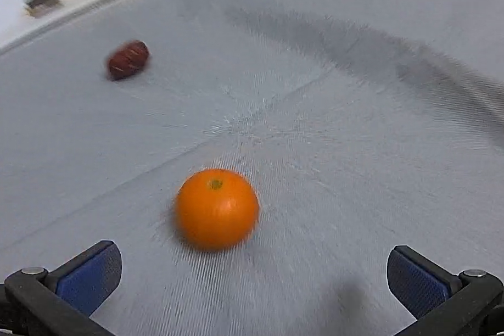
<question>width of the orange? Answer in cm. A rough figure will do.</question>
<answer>4 centimeters</answer>
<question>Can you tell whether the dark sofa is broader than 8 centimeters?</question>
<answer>There isn't a dark sofa in this view.</answer>
